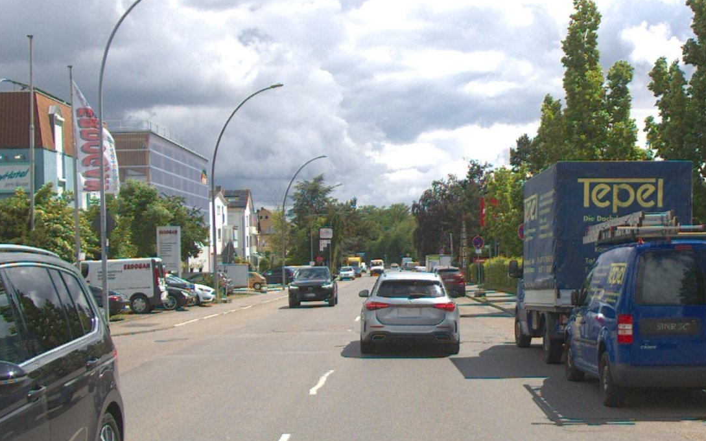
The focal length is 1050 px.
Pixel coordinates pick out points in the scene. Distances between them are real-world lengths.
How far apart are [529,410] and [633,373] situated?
118 cm

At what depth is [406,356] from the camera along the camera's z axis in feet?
59.9

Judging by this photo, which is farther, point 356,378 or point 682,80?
point 682,80

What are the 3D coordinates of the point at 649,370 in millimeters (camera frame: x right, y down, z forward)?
(3159, 1521, 10945)

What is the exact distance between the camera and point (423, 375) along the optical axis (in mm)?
15128

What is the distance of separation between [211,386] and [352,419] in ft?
12.0

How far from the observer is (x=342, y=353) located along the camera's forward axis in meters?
19.0

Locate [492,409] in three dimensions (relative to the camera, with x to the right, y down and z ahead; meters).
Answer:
(1.54, 2.00, 11.45)

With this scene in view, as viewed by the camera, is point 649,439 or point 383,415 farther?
point 383,415

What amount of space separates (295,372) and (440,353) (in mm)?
3938

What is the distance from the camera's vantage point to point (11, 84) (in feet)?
197

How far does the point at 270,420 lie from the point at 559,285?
6371 mm

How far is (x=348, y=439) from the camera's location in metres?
9.64

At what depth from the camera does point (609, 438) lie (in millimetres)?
9389

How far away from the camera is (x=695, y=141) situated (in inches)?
1157

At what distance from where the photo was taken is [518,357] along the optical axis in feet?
58.9

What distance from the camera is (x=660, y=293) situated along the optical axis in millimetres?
11460

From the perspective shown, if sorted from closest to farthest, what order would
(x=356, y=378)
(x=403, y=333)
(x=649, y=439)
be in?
1. (x=649, y=439)
2. (x=356, y=378)
3. (x=403, y=333)

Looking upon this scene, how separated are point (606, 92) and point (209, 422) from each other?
28782 mm

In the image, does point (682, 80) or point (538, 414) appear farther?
point (682, 80)

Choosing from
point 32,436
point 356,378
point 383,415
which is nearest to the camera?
point 32,436

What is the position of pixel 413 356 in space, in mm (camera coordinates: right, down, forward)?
(1062, 2274, 18218)

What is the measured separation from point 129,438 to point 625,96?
106 ft
